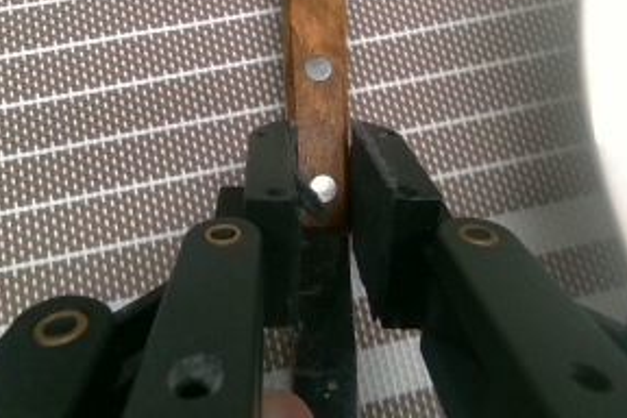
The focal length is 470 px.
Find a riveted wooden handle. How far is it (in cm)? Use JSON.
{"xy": [325, 92], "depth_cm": 9.7}
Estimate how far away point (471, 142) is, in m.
0.120
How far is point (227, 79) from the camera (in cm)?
12.1
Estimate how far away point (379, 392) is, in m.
0.107
